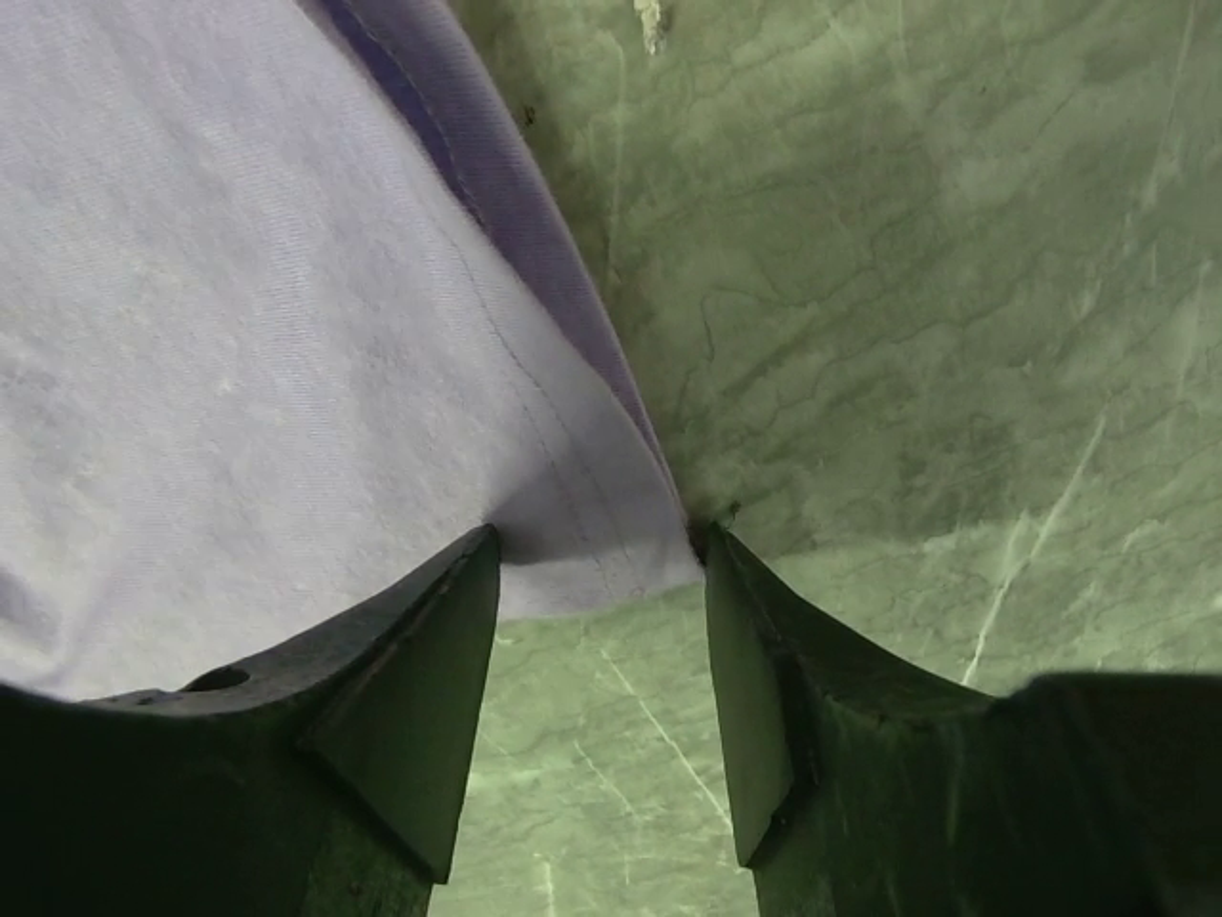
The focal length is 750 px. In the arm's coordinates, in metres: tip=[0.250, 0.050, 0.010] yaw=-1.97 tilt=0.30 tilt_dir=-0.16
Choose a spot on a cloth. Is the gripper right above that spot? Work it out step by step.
Cloth: pixel (294, 362)
Going straight down, the gripper lands at: (599, 547)
Error right in the image: about -0.053 m
Error up in the image: about 0.039 m
Image right, in the arm's axes = (cos(yaw), sin(yaw)) = (cos(-1.97), sin(-1.97)) = (-0.389, -0.921)
Image up, in the arm's axes = (-sin(yaw), cos(yaw)) = (0.921, -0.389)
Move = error right * image right + error up * image up = -0.053 * (-0.389, -0.921) + 0.039 * (0.921, -0.389) = (0.057, 0.034) m
Goal = tip + move = (0.250, 0.050) + (0.057, 0.034) = (0.307, 0.084) m
Distance to move = sqrt(0.057^2 + 0.034^2) = 0.066 m
Lined up (within 0.02 m)? 0.066 >= 0.02, so no
